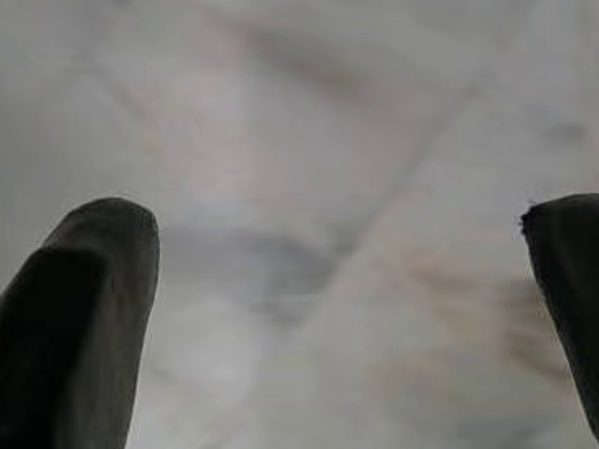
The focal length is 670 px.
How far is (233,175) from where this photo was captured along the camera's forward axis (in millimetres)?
650

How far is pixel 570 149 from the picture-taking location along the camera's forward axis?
820 mm

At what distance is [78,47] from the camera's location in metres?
0.596

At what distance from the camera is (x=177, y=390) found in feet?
2.156

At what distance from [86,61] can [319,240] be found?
11.39 inches

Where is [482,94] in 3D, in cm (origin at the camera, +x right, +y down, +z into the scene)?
(21.1, -15.1, 77.2)

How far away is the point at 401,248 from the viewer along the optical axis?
0.722m

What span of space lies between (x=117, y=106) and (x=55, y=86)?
6.0 cm

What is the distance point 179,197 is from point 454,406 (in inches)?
15.71

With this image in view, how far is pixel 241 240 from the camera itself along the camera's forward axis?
2.162ft

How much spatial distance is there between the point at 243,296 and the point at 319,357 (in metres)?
0.107

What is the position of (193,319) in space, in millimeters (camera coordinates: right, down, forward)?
(-103, 91, 654)

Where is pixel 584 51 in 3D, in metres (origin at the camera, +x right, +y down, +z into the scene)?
(0.350, -0.213, 0.822)

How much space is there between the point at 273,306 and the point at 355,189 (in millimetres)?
147

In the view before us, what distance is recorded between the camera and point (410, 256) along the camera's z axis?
0.727 meters

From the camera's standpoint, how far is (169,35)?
2.029 ft

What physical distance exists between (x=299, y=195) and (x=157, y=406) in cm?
24.8

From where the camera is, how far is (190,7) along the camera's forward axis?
2.040 feet
